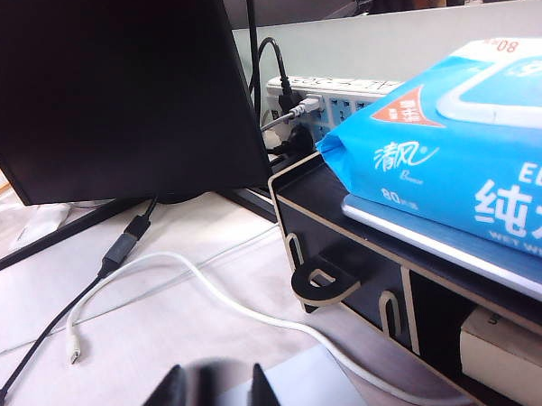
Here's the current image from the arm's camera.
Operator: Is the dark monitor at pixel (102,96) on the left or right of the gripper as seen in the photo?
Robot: left
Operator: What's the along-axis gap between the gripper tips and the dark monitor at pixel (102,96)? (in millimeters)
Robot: 348 millimeters
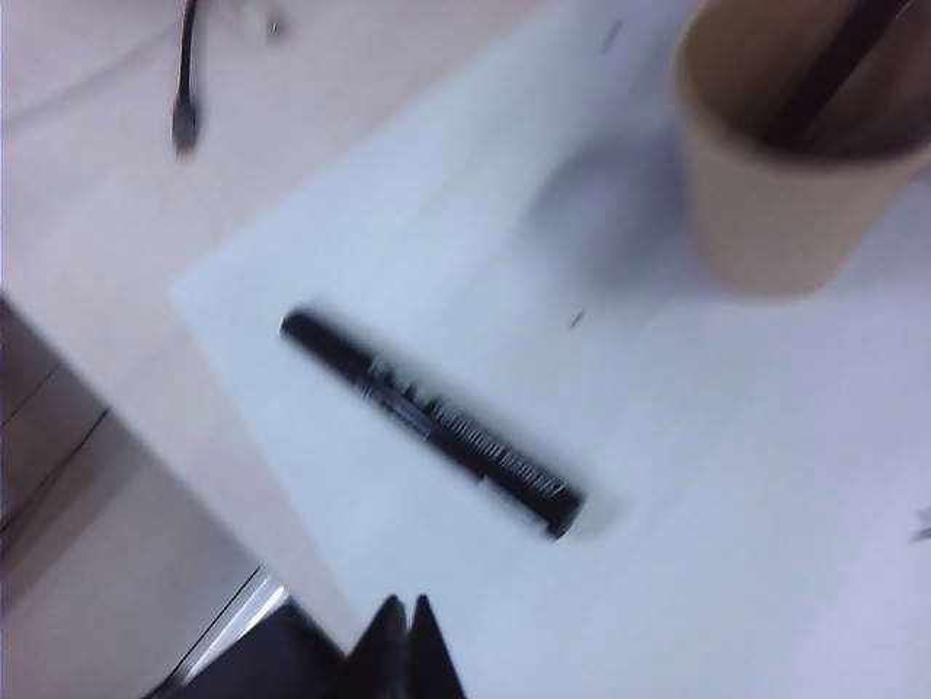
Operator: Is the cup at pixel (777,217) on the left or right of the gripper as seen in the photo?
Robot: right
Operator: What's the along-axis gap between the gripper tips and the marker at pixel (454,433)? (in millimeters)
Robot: 122 millimeters
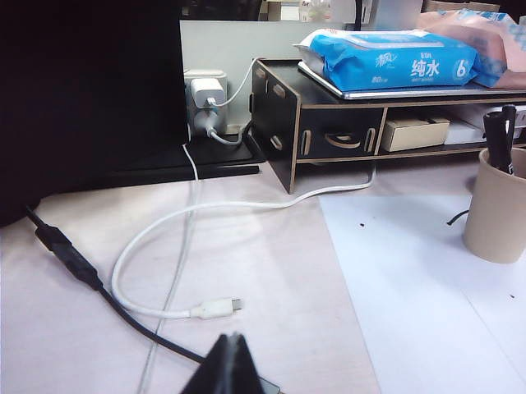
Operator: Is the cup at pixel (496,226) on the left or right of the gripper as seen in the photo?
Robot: right
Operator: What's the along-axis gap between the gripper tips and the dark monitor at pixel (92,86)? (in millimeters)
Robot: 273 millimeters
